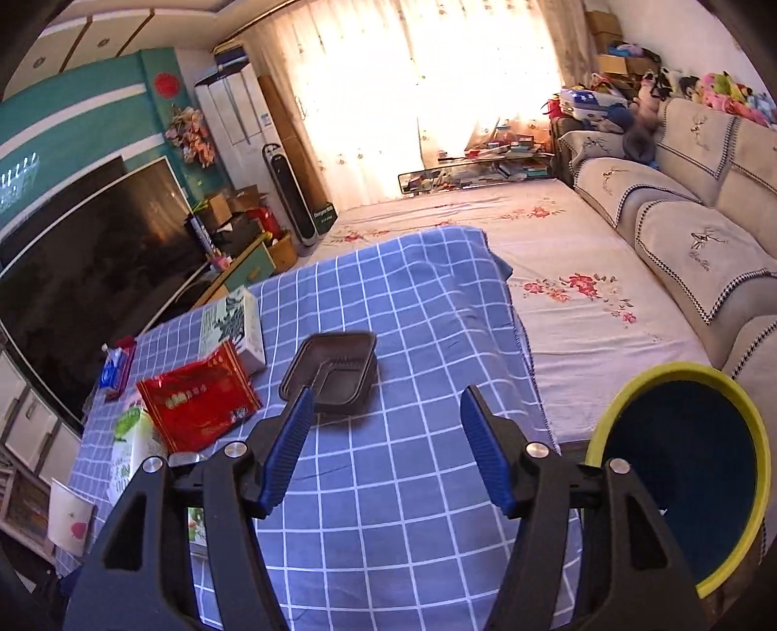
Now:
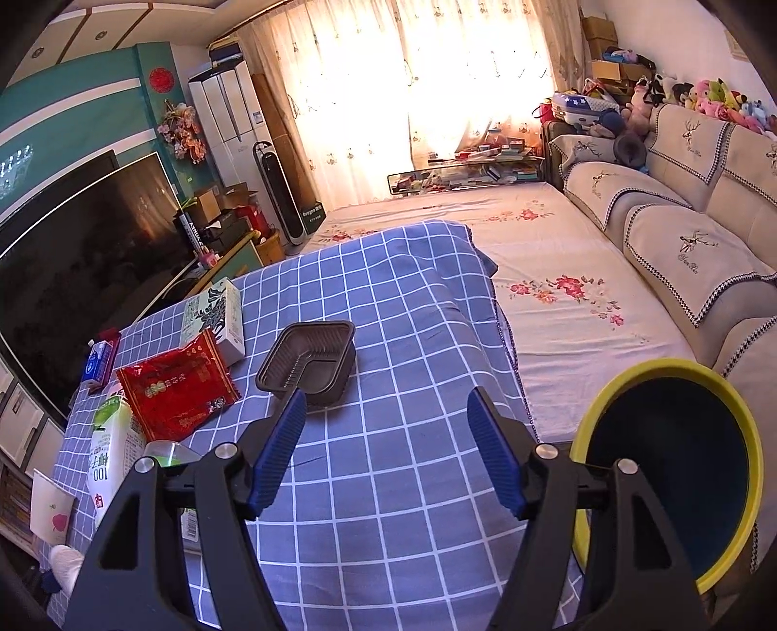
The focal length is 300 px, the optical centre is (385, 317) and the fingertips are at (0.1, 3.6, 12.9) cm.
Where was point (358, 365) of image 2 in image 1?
[380, 374]
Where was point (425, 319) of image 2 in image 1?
[444, 327]
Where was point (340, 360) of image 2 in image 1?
[363, 370]
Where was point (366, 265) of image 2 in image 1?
[384, 272]
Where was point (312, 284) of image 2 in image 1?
[330, 292]
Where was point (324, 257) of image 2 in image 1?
[341, 264]
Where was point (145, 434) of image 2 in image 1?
[167, 445]
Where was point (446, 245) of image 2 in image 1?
[462, 251]
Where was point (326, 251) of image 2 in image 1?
[343, 258]
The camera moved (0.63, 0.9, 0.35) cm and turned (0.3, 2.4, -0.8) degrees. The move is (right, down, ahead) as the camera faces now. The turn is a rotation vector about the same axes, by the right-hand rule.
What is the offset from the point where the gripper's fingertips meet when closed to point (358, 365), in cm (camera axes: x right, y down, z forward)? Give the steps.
Match in image 1: (380, 374)
Lens distortion: small
Without the rotation = (380, 374) rotated by (-0.3, -2.4, 0.8) degrees = (367, 376)
Disparity in y = 376 − 365 = 11 px
Pixels from centre = 376 − 317 = 59 px
Depth = (focal length × move down − pixels from centre × move ahead) / disparity = (300 × 0.9 − 59 × 0.35) / 11 = (270 − 20.65) / 11 = 249.35 / 11 = 22.7 cm
Right of the camera = (x − centre x) × depth / focal length = (358 − 385) × 22.7 / 300 = -2.0 cm
Down from the camera = (y − centre y) × depth / focal length = (365 − 317) × 22.7 / 300 = 3.6 cm
From the fingertips = (right, down, depth) − fingertips = (-2.0, 3.6, 22.7) − (0.1, 3.6, 12.9) = (-2.1, 0.0, 9.8) cm
Between the fingers? no
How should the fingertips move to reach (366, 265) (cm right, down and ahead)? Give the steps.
Match in image 1: (384, 272)
Lens distortion: small
Without the rotation = (384, 272) rotated by (-0.3, -2.4, 0.8) degrees = (372, 273)
Disparity in y = 273 − 265 = 8 px, too small to triangulate
Depth by eye ≈ 33.0 cm
Right of the camera = (x − centre x) × depth / focal length = (366 − 385) × 33.0 / 300 = -2.1 cm
Down from the camera = (y − centre y) × depth / focal length = (265 − 317) × 33.0 / 300 = -5.7 cm
From the fingertips = (right, down, depth) − fingertips = (-2.1, -5.7, 33.0) − (0.1, 3.6, 12.9) = (-2.2, -9.3, 20.1) cm
Between the fingers? no
